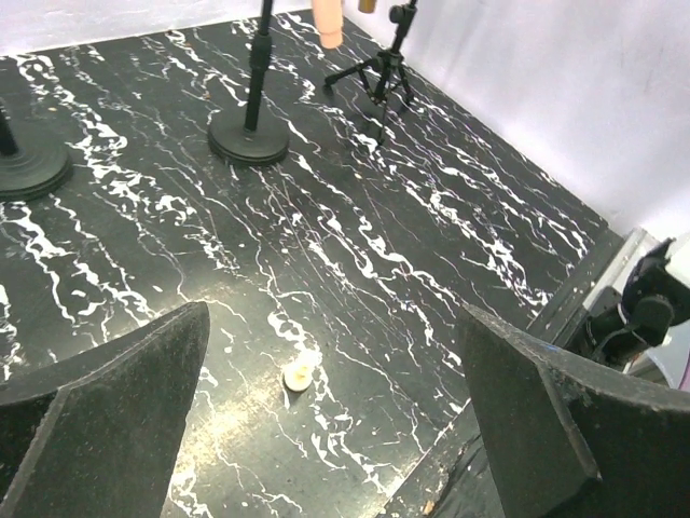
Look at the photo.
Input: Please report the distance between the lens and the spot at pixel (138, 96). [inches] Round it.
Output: I'd estimate 23 in.
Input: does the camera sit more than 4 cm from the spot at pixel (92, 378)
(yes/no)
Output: Yes
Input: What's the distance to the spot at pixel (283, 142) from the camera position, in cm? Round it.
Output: It's roughly 58 cm from the lens.
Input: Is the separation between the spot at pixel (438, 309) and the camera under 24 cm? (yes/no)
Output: No
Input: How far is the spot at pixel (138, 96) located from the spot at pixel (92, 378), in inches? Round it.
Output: Estimated: 23 in.
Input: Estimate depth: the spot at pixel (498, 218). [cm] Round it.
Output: I'd say 63 cm.
